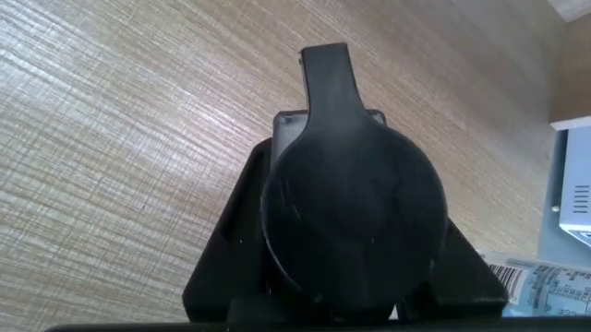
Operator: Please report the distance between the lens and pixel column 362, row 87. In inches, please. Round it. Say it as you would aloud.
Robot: Eight inches.
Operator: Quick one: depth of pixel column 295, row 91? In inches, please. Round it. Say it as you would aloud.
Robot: Eight inches.
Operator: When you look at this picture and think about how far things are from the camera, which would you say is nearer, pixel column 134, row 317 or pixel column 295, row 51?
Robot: Pixel column 134, row 317.
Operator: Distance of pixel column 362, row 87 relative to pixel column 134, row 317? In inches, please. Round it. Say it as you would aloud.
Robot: Eight inches.
